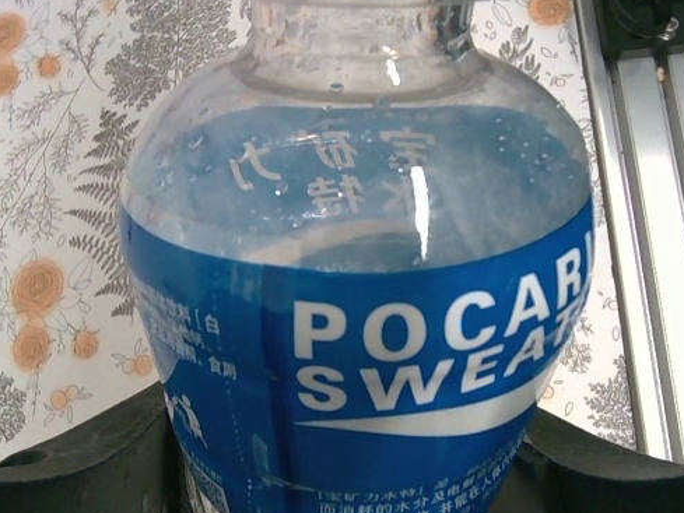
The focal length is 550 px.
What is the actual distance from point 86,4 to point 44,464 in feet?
1.502

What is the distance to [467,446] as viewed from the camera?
0.061 m

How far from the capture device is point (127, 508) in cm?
7.4

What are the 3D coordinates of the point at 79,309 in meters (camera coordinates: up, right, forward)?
(-0.036, -0.176, 0.360)

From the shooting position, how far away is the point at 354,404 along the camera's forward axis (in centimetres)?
5.4

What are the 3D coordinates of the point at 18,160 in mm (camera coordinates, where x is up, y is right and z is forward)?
(71, -238, 400)

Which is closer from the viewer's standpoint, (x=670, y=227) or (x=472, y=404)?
(x=472, y=404)

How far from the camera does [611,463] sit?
71 mm

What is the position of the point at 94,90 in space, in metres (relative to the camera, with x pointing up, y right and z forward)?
(0.124, -0.184, 0.408)

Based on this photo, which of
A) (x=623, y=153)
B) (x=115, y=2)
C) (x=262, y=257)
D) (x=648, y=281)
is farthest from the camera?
(x=115, y=2)

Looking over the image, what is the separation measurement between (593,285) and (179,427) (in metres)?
0.301

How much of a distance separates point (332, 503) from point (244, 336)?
0.024 meters

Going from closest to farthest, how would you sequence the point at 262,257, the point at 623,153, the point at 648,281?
the point at 262,257 → the point at 648,281 → the point at 623,153

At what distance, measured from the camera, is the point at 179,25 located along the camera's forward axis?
414 mm

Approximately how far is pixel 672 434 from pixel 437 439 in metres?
0.301

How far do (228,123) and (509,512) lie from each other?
0.228ft

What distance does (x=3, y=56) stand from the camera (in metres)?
0.429

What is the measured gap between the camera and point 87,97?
16.02 inches

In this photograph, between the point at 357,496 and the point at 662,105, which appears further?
the point at 662,105

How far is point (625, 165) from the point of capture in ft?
1.118

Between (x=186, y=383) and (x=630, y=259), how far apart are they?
1.053 ft

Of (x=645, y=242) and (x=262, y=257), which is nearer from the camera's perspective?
(x=262, y=257)

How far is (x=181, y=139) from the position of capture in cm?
6.7
